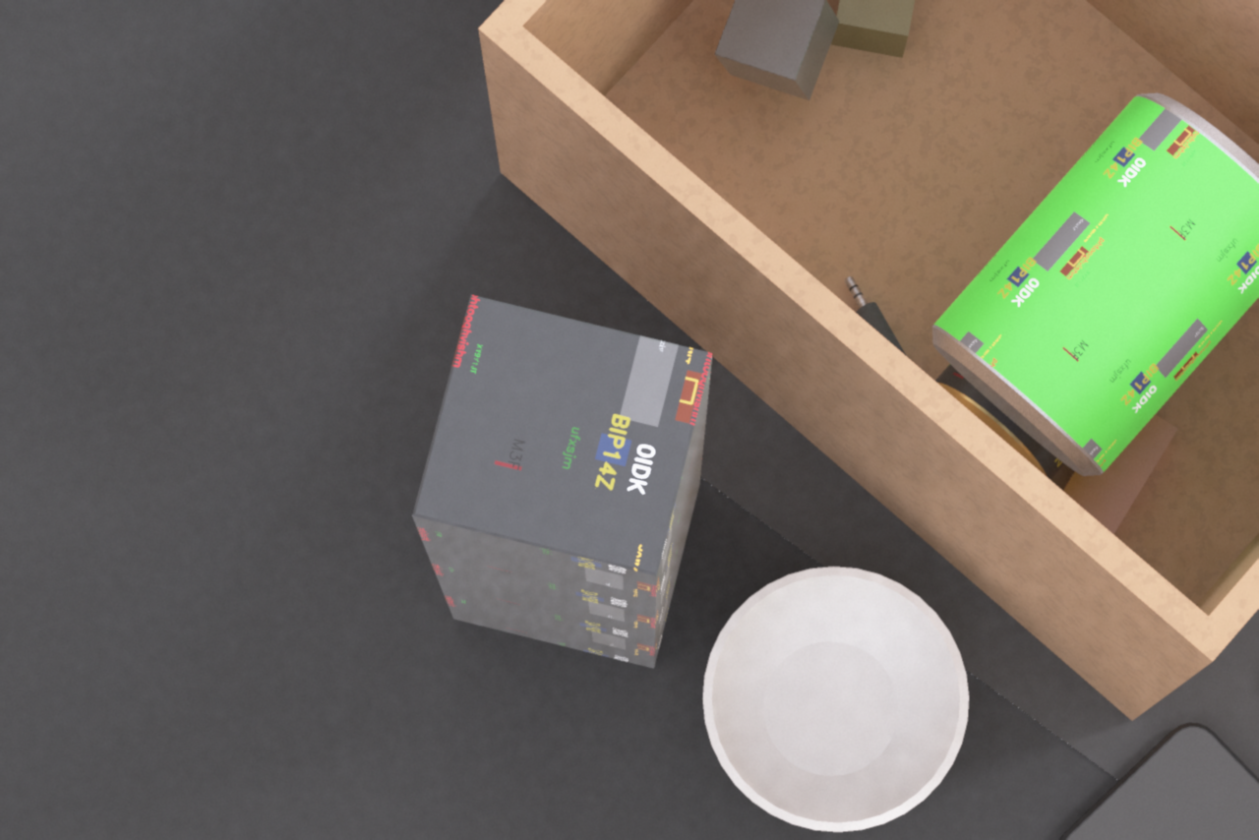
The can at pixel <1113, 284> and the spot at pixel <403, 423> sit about 27.4 cm from each other.
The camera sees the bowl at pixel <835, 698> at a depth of 118.4 cm.
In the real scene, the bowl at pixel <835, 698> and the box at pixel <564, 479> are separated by 24.0 cm, point to point.
